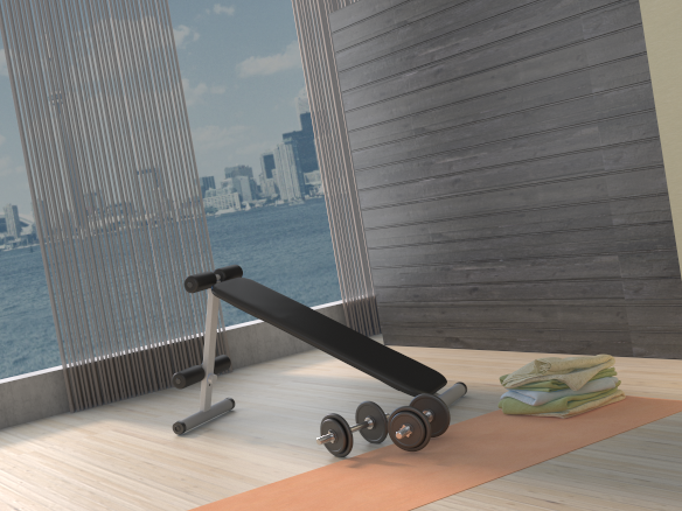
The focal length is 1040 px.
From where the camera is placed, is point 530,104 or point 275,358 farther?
point 275,358

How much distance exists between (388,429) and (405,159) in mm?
2595

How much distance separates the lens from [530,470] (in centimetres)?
347

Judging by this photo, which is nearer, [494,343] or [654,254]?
[654,254]

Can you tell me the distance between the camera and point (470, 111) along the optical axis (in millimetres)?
5699

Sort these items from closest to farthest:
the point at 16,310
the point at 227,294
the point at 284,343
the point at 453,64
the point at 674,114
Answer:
the point at 674,114, the point at 227,294, the point at 453,64, the point at 284,343, the point at 16,310

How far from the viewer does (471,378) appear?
5180 millimetres

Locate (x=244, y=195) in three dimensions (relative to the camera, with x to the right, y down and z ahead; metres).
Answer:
(-3.33, -2.08, 35.63)

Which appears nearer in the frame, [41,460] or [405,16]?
[41,460]

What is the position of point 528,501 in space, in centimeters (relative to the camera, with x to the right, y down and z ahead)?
(56, 74, 316)

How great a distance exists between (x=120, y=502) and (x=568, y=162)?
2741 mm

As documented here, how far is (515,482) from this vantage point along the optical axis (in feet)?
11.1

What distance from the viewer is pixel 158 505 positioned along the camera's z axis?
12.2ft

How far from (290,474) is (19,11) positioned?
11.4 feet

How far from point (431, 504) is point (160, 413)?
2605 mm

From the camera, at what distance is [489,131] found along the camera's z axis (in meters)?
5.60

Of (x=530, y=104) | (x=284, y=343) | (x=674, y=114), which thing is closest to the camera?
(x=674, y=114)

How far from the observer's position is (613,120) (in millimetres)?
4935

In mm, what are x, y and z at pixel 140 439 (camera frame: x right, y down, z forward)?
(-969, 892, 4945)

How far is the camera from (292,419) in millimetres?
4864

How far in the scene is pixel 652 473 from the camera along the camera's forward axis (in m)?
3.26

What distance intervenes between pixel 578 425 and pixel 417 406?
1.97 ft

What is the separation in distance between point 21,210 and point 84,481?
32.5 m
